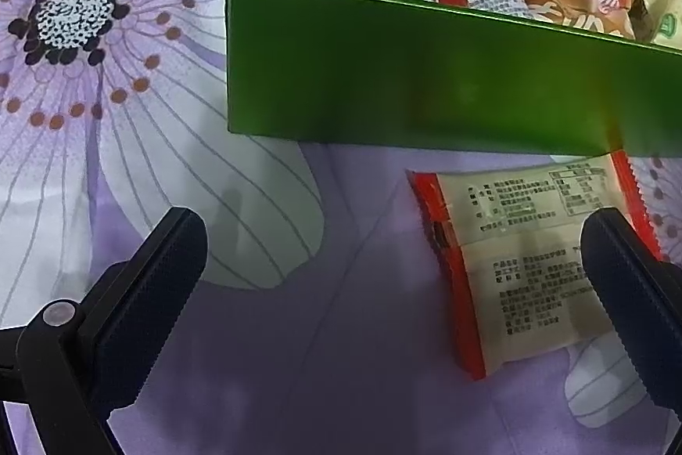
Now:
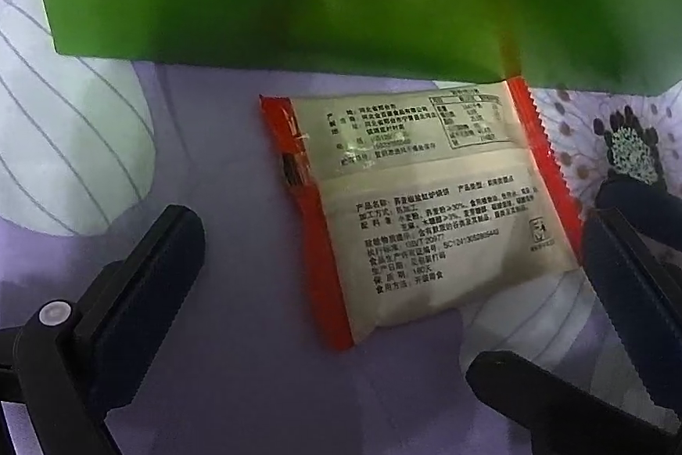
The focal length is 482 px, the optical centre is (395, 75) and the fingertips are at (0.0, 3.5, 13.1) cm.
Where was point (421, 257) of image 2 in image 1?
[543, 305]
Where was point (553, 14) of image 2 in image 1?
[651, 100]
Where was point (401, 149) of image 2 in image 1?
[529, 218]
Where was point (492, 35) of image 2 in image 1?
[598, 118]
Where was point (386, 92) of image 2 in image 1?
[514, 168]
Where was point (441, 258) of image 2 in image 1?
[558, 307]
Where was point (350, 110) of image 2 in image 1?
[487, 184]
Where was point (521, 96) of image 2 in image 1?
[622, 167]
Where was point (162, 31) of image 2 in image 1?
[324, 117]
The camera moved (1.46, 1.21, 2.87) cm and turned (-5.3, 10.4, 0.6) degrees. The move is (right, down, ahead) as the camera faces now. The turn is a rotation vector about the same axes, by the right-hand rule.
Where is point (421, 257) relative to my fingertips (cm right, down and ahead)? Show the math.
Same point in image 1: (543, 305)
Lens distortion: too large to triangulate
Depth ≈ 11.7 cm
Right of the camera ≈ 0.7 cm
Down from the camera ≈ 4.6 cm
Offset = (right, down, depth) − fingertips = (0.7, 4.6, 11.7) − (0.0, 3.5, 13.1) = (0.7, 1.1, -1.4) cm
Between the fingers? yes
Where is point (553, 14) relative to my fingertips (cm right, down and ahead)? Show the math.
Same point in image 1: (651, 100)
Lens distortion: too large to triangulate
Depth ≈ 14.1 cm
Right of the camera ≈ 4.8 cm
Down from the camera ≈ -1.9 cm
Offset = (right, down, depth) − fingertips = (4.8, -1.9, 14.1) − (0.0, 3.5, 13.1) = (4.8, -5.4, 1.0) cm
Between the fingers? no
